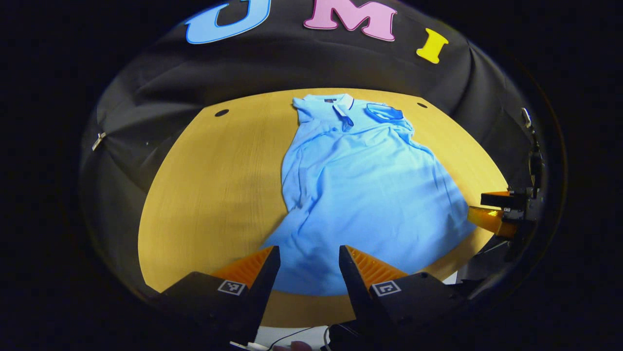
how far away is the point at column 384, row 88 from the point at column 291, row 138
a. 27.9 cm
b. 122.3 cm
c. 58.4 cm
c
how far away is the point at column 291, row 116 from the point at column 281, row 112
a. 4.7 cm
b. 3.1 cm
a
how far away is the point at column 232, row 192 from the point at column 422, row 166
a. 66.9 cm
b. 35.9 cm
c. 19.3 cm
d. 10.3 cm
b
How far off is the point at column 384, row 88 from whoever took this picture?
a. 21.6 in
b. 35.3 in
a
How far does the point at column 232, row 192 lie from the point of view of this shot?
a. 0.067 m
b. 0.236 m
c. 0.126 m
b
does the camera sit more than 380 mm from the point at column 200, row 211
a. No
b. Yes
a
